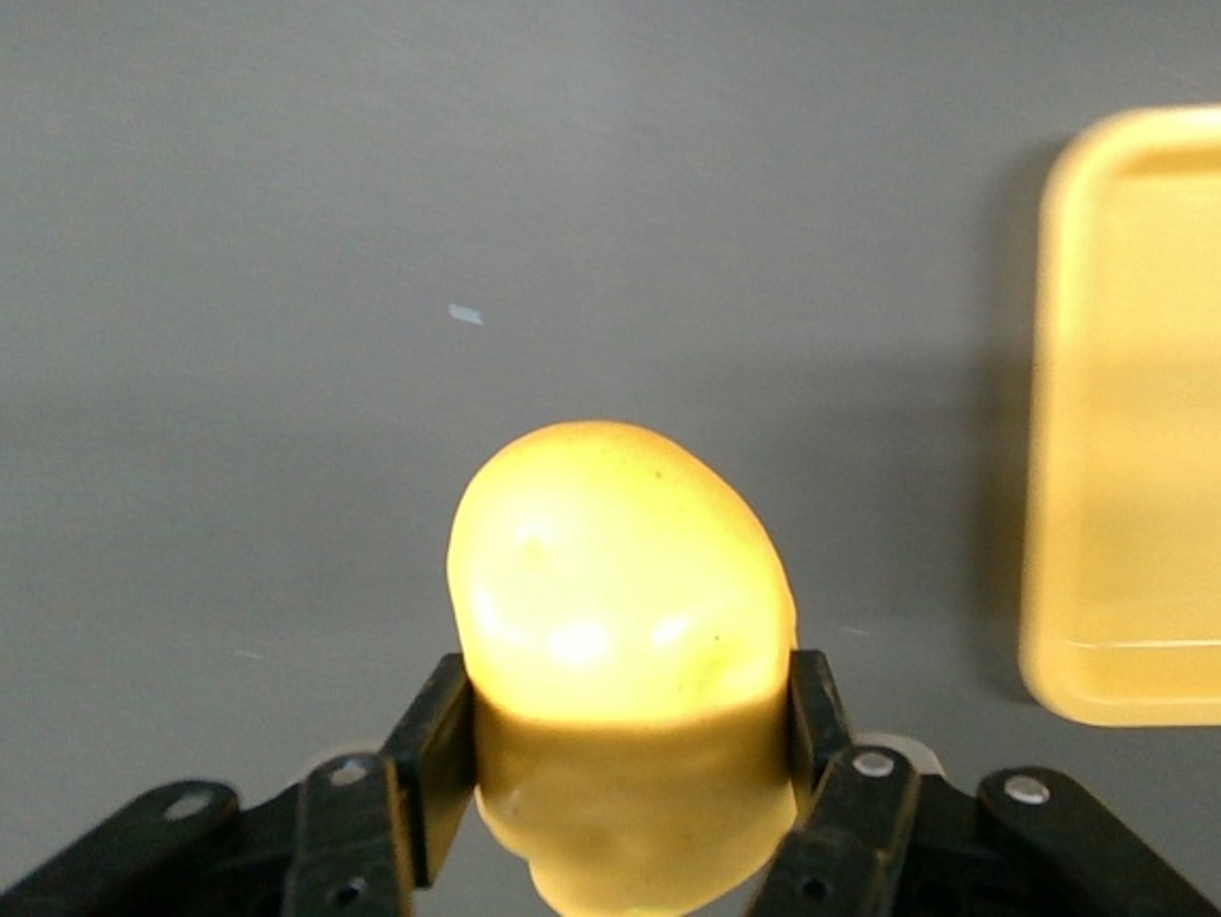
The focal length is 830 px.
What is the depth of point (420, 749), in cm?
12.3
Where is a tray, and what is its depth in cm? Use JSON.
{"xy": [1192, 428], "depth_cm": 35.6}
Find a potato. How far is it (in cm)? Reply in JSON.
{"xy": [615, 620], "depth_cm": 13.3}
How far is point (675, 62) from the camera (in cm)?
33.7
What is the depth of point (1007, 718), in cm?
40.1
